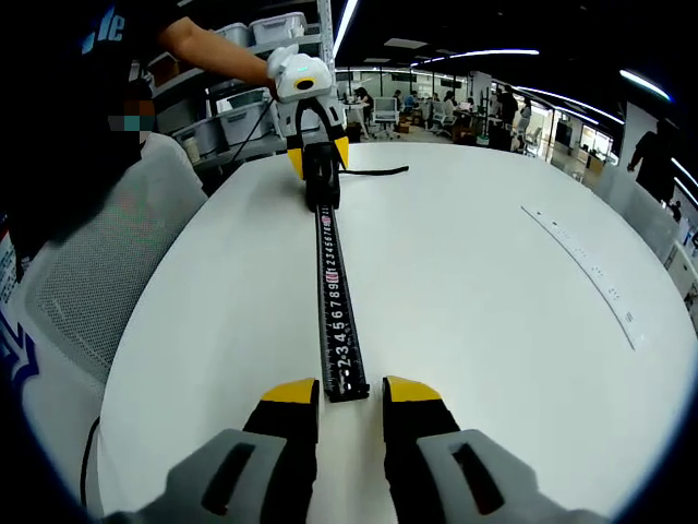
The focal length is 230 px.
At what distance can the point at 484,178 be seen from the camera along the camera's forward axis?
0.394 meters

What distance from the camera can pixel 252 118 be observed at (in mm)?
1019

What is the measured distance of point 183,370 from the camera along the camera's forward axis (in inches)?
5.43

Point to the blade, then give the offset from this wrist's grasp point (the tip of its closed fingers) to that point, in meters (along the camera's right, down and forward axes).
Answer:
(334, 284), offset (-0.019, -0.050, 0.064)

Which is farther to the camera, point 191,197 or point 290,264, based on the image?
point 191,197

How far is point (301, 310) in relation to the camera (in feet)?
0.600

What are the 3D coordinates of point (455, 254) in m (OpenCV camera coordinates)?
(0.106, -0.016, 0.223)

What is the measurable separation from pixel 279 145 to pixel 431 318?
1118 millimetres

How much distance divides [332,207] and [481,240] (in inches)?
7.50

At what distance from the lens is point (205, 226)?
308 millimetres

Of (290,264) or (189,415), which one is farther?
(290,264)

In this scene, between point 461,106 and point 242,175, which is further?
point 461,106

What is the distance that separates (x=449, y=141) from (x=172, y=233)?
4.770m

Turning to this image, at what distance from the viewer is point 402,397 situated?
0.274 feet

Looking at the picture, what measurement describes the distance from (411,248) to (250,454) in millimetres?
221

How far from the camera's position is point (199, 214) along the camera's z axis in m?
0.348

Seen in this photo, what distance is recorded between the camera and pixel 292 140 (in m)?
0.292

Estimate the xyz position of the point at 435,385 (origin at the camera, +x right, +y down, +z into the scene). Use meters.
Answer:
(0.054, 0.075, 0.130)
